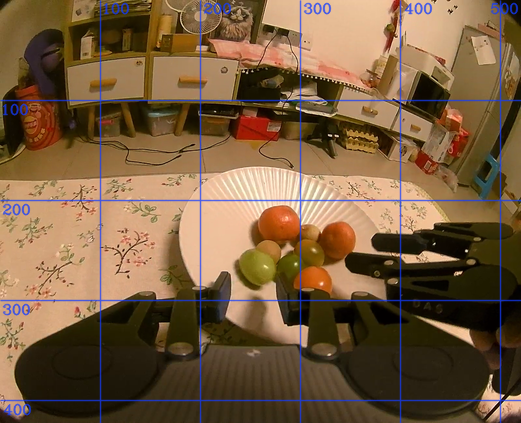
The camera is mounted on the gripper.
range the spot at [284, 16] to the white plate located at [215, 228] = 1.321m.
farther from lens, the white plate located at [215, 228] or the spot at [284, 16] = The spot at [284, 16].
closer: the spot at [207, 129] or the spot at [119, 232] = The spot at [119, 232].
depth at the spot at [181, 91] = 0.891m.
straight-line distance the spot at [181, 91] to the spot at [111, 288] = 0.959m.
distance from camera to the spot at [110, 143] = 0.936m.
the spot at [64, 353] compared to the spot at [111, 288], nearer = The spot at [64, 353].
